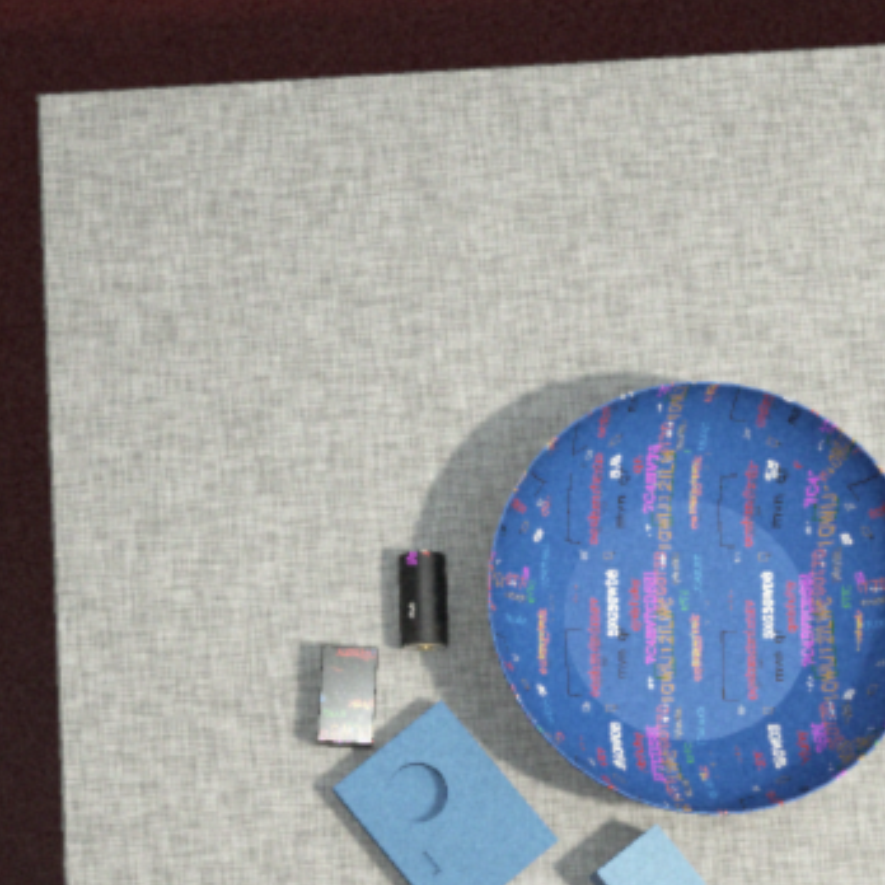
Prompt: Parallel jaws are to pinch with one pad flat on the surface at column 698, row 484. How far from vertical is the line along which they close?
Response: 38 degrees.

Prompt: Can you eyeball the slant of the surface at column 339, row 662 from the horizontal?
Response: 0 degrees.

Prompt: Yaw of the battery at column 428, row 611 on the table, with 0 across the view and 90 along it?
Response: 88 degrees.

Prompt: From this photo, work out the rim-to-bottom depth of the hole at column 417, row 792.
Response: 0.011 m.

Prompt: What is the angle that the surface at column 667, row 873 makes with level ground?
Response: 0 degrees.

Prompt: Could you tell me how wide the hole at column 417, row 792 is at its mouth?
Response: 0.032 m.

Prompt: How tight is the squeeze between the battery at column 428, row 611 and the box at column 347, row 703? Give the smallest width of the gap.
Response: 0.012 m.

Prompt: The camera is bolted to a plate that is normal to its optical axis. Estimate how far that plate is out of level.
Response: 16 degrees.

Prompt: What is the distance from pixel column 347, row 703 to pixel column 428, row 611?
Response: 0.065 m.

